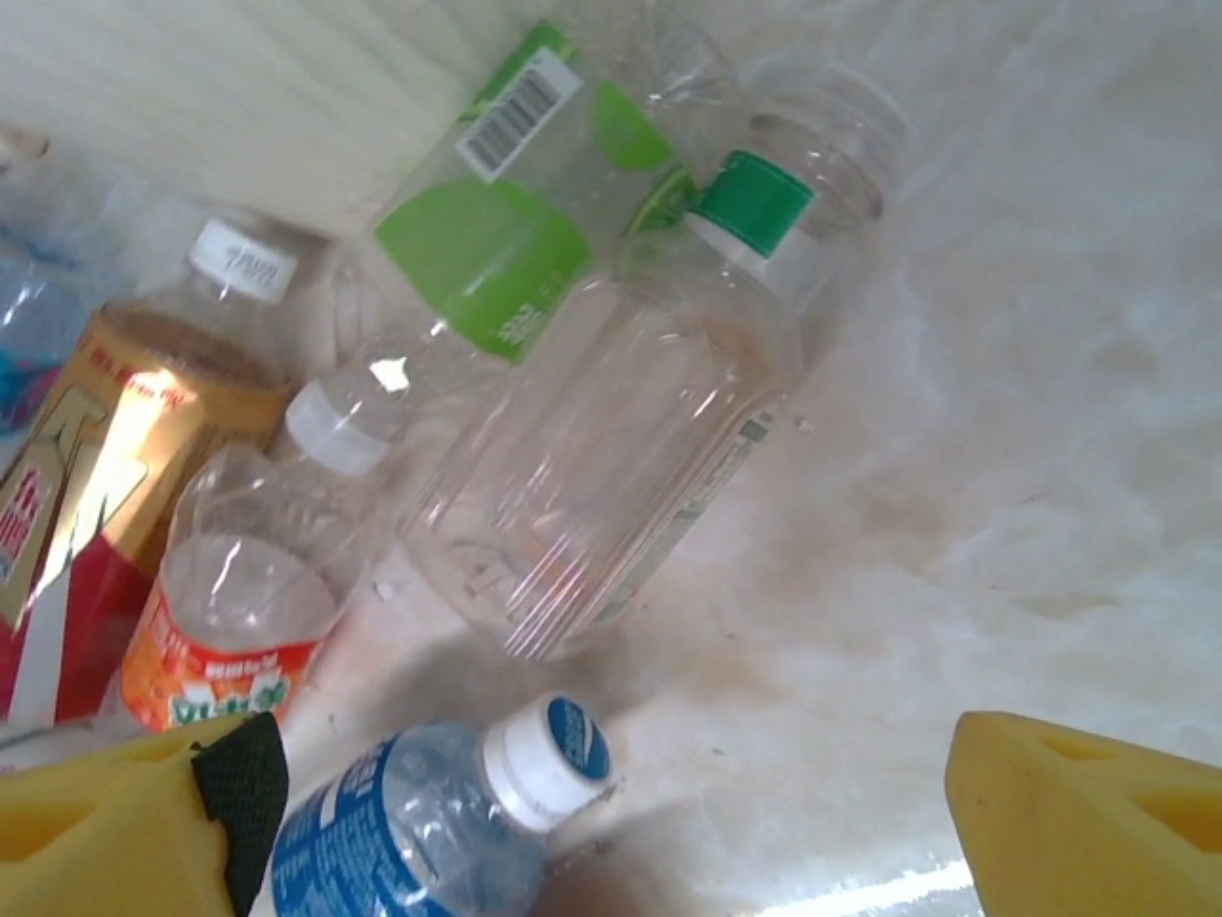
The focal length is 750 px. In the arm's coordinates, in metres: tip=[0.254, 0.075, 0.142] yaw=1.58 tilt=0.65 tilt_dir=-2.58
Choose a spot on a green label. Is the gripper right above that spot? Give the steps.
Green label: at (757, 201)
Going straight down, the gripper lands at: (783, 628)
Error right in the image ≈ 0.005 m (as if seen from straight overhead; perspective puts the point's pixel left of the landing spot)
Error up in the image ≈ 0.104 m
Image right, in the arm's axes = (cos(yaw), sin(yaw)) = (cos(1.58), sin(1.58)) = (-0.009, 1.000)
Image up, in the arm's axes = (-sin(yaw), cos(yaw)) = (-1.000, -0.009)
Move = error right × image right + error up × image up = 0.005 × (-0.009, 1.000) + 0.104 × (-1.000, -0.009) = (-0.104, 0.004) m
Target = tip + move = (0.254, 0.075) + (-0.104, 0.004) = (0.150, 0.079) m
Length of the move = √((-0.104)² + 0.004²) = 0.104 m
Lined up (within 0.02 m)? 0.104 ≥ 0.02, so no
